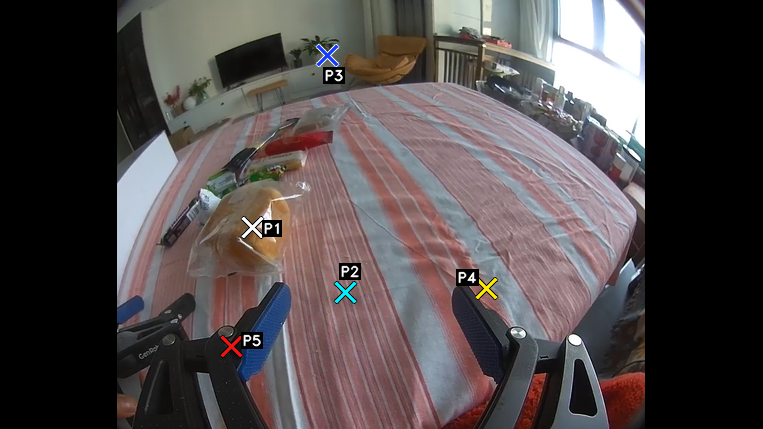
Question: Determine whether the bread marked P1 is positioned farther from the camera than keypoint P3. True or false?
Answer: False

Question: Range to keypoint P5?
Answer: The distance between the lens and keypoint P5 is 56 millimetres.

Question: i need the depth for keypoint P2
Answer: Relative to the camera, keypoint P2 sits at a depth of 166 millimetres.

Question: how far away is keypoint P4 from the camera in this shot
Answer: Keypoint P4 has a depth from the camera of 162 millimetres.

